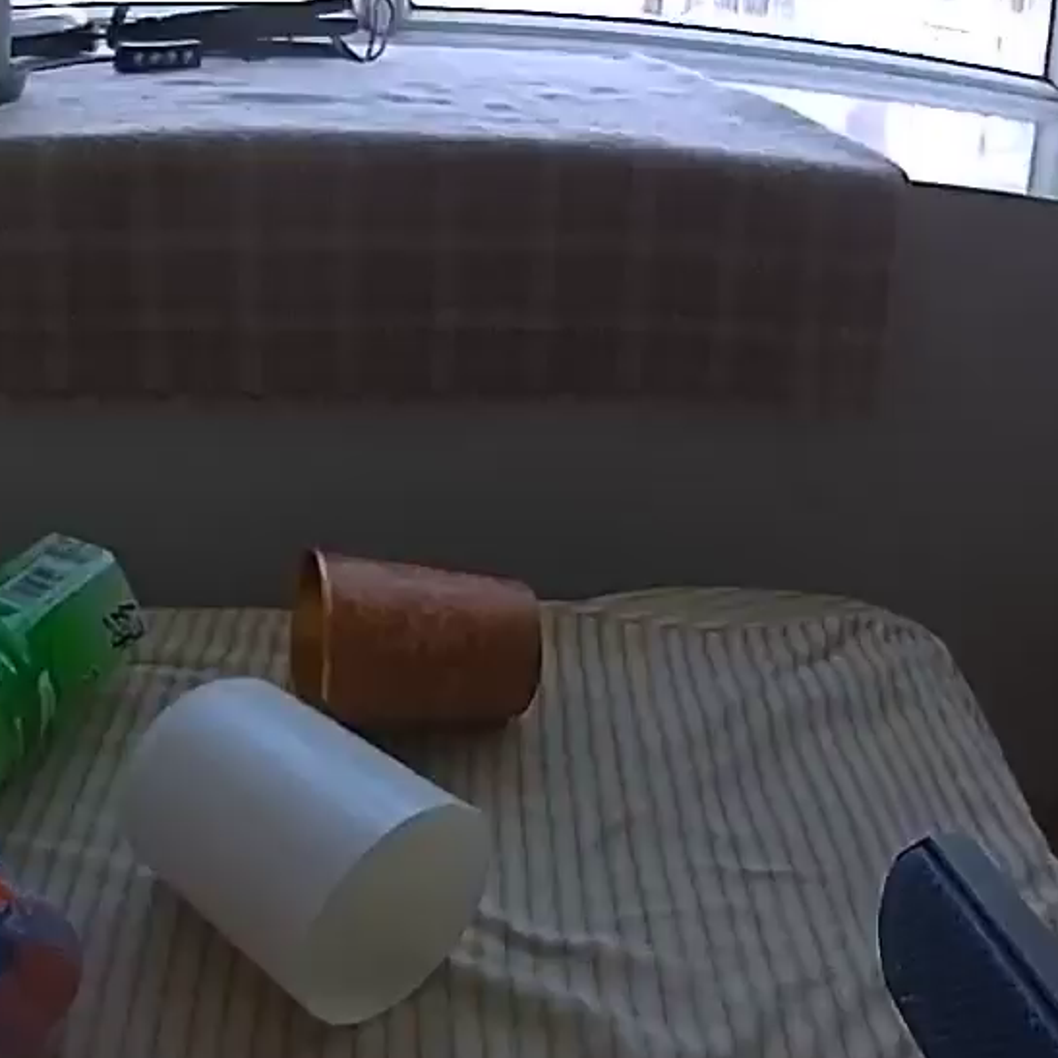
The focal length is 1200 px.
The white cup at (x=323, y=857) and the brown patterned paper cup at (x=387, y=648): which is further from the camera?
the brown patterned paper cup
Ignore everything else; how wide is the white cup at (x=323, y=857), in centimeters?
approximately 6.6 cm
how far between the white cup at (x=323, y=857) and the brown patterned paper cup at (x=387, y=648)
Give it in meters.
approximately 0.124 m
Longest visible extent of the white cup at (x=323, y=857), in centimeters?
approximately 11.0 cm
